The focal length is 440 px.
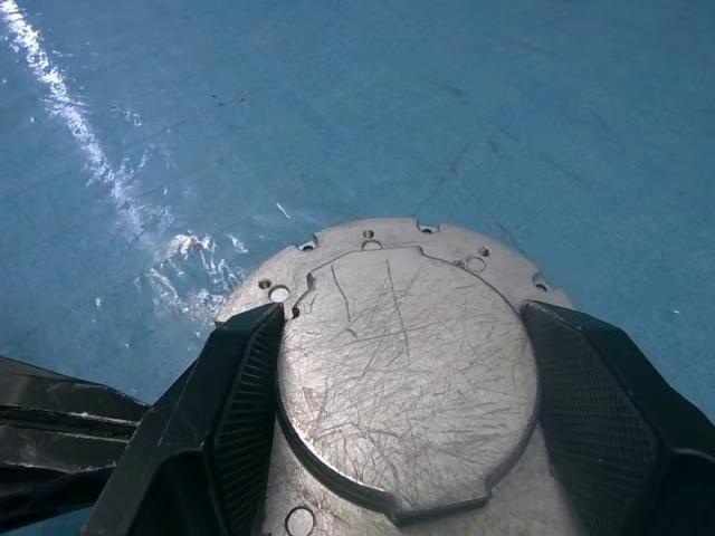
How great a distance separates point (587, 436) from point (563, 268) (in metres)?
0.094

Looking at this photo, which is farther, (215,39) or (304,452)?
(215,39)

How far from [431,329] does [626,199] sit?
0.418 ft

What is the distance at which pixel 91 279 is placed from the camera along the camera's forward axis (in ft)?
0.518

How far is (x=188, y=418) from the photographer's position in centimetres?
6.5

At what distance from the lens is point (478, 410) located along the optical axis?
8.5 cm

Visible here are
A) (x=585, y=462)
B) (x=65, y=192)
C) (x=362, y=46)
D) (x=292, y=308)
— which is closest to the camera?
(x=585, y=462)

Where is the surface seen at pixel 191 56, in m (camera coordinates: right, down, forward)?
(-0.088, -0.116, 0.239)

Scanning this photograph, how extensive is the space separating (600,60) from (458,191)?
0.417 ft

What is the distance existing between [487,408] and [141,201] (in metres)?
0.156

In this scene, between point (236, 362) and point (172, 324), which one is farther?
point (172, 324)

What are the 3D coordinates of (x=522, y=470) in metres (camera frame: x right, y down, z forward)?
(0.032, 0.038, 0.083)

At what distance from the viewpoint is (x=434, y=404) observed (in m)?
0.086

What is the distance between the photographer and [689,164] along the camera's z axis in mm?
186

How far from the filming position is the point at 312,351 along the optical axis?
95 mm

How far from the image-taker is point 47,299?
0.153m

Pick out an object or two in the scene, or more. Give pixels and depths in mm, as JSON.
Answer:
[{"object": "lid", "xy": [407, 367], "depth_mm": 91}]

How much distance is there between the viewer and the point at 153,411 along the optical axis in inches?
2.59
